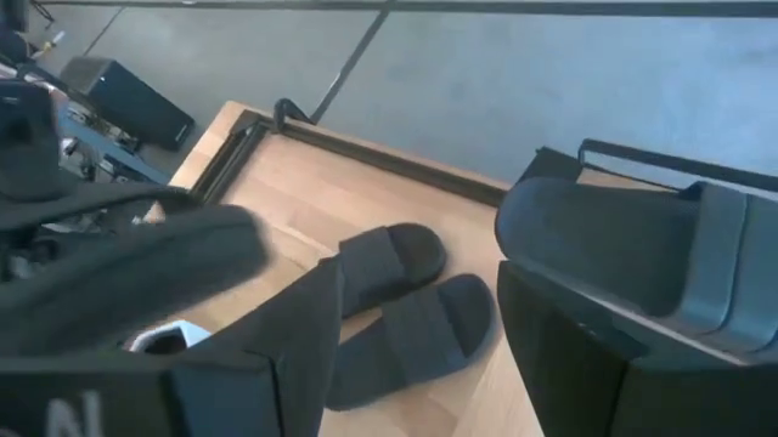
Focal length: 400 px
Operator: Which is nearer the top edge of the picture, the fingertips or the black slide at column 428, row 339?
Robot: The fingertips
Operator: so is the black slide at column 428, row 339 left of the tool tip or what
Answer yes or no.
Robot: No
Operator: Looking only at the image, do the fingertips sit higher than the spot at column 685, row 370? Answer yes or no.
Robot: Yes
